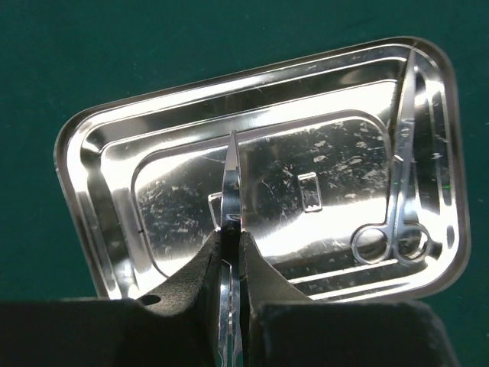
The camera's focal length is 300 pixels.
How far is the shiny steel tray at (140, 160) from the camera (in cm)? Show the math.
Physical size ≈ 24.7 cm
Edges: (66, 198), (462, 162)
Size in the image = √((462 - 66)² + (198 - 162)²) = 398 px
Distance = focal length · physical size / size in the image = 300 · 24.7 / 398 = 18.6 cm
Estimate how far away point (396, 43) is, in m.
0.173
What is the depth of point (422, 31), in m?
0.171
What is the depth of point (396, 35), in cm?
17.2
